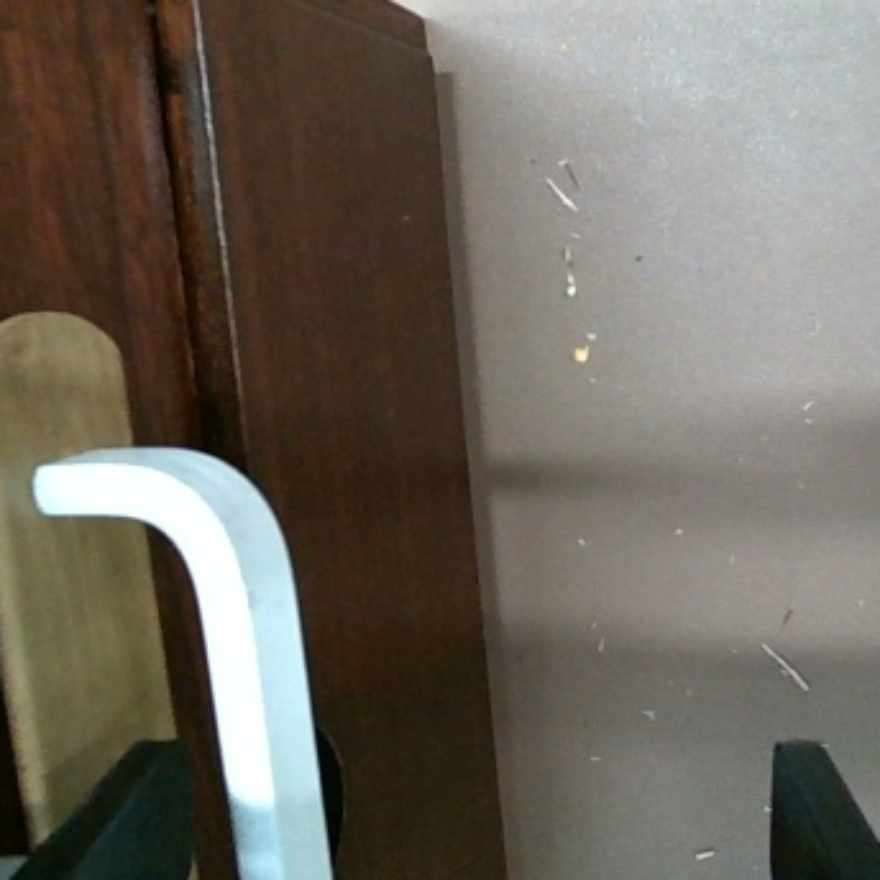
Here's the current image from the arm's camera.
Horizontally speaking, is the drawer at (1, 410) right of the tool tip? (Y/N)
N.

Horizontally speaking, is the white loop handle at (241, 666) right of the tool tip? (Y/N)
N.

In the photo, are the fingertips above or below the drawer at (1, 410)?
Below.

